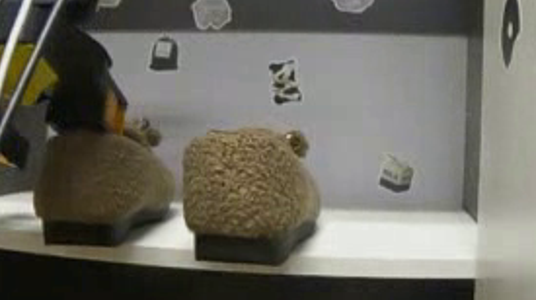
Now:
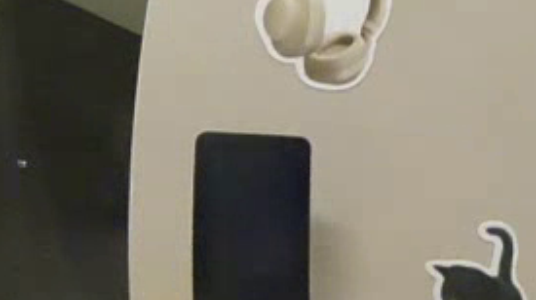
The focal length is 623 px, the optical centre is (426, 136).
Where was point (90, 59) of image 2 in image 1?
out of view
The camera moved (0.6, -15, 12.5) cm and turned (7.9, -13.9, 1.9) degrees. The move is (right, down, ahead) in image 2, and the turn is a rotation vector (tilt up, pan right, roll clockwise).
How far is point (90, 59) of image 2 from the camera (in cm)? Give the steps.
Same point in image 1: out of view, so can't triangulate
Estimated depth ~ 52.3 cm
